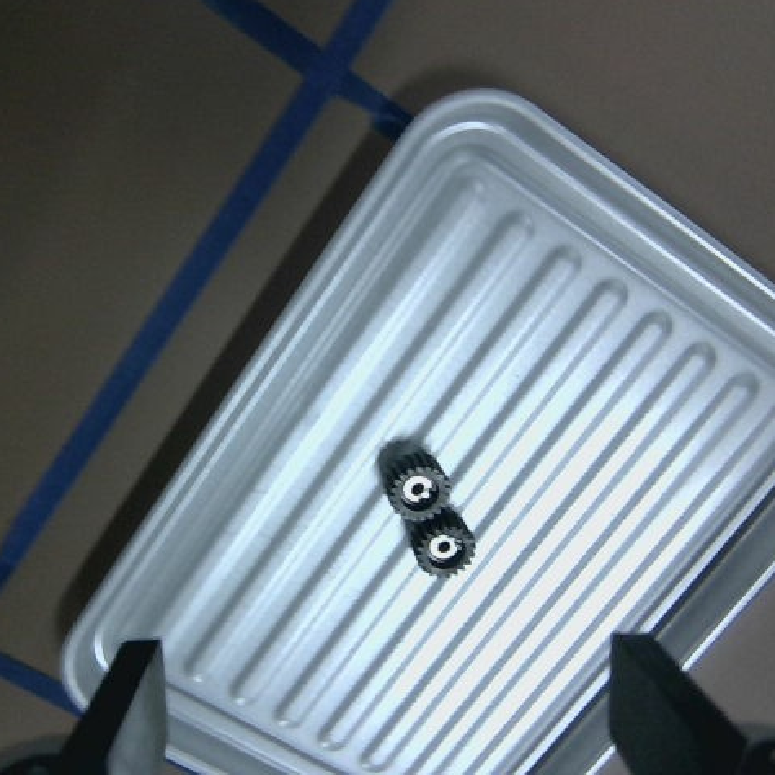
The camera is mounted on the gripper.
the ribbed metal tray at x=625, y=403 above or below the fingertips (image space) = above
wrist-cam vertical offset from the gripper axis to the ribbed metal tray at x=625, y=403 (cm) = up: 3.9
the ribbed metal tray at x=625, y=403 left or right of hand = right
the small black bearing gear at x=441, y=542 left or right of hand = right
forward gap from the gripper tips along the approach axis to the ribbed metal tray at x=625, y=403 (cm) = 10.9
